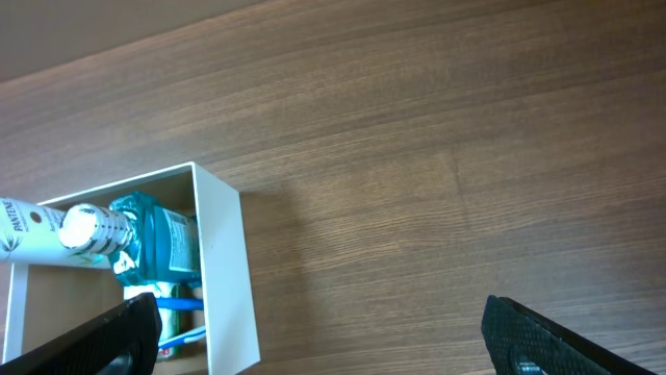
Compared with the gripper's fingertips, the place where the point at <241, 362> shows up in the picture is lower.
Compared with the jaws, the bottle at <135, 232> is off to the left.
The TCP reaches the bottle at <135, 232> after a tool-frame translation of 0.149 m to the left, 0.067 m down and 0.145 m forward.
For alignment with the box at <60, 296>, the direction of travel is left.
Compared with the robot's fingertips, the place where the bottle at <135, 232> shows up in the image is higher.
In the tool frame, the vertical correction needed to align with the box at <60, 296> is 0.173 m down.
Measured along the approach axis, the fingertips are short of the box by 0.190 m.
